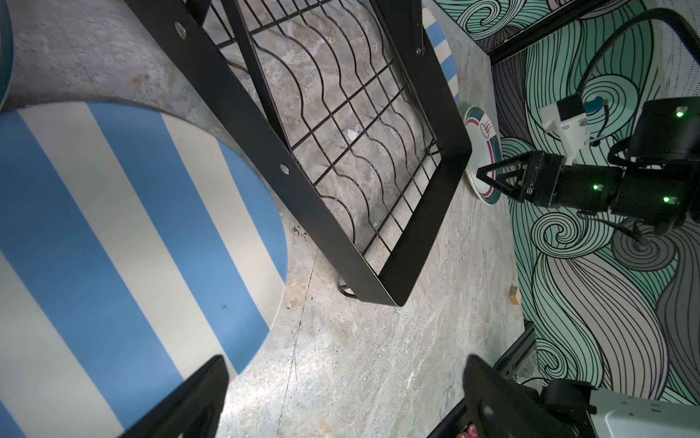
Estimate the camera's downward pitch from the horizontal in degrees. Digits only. 49
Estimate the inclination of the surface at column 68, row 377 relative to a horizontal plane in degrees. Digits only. 2
